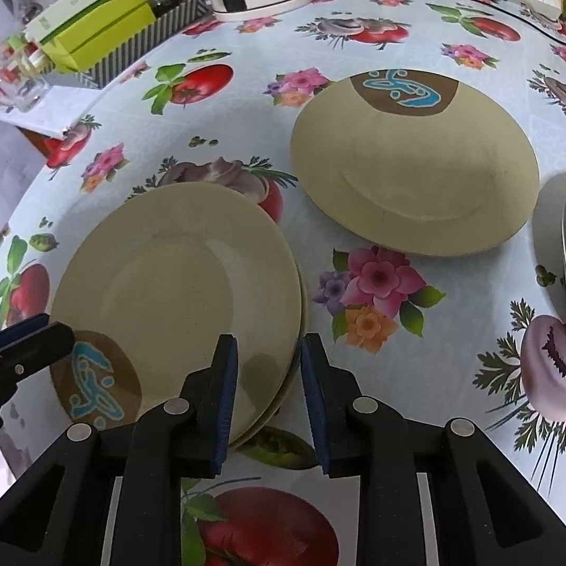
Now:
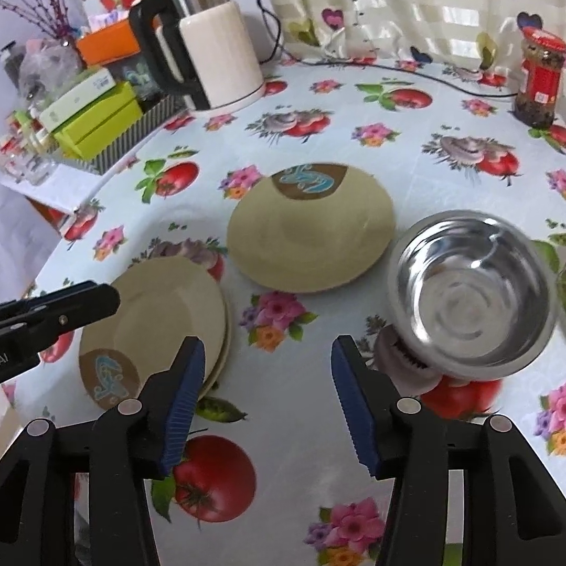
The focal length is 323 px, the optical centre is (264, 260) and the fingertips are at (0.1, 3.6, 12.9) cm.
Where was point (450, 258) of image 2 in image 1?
out of view
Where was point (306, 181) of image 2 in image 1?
[402, 91]
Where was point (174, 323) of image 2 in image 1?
[203, 294]
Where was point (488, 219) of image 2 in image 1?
out of view
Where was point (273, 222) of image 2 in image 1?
[361, 140]
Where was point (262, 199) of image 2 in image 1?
[339, 105]
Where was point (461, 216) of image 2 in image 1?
out of view
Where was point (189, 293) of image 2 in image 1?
[226, 243]
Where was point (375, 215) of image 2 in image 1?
[508, 152]
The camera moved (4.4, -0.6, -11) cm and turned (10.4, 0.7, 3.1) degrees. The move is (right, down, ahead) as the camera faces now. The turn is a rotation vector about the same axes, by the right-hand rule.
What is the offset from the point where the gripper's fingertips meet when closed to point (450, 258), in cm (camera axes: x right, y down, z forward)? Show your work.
In image 1: out of view, so can't triangulate
Depth by eye ≈ 21.9 cm
Right of the camera ≈ 14.2 cm
Down from the camera ≈ -0.1 cm
Offset = (right, down, depth) − fingertips = (14.2, -0.1, 21.9) − (0.1, 3.6, 12.9) = (14.1, -3.7, 9.0) cm
Between the fingers? no
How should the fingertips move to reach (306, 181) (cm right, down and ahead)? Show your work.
In image 1: (402, 91)
Lens distortion: too large to triangulate
Depth by eye ≈ 31.3 cm
Right of the camera = (x − centre x) × depth ÷ focal length = (306 − 264) × 31.3 ÷ 323 = 4.1 cm
Down from the camera = (y − centre y) × depth ÷ focal length = (181 − 260) × 31.3 ÷ 323 = -7.7 cm
Offset = (right, down, depth) − fingertips = (4.1, -7.7, 31.3) − (0.1, 3.6, 12.9) = (4.0, -11.3, 18.4) cm
Between the fingers? no
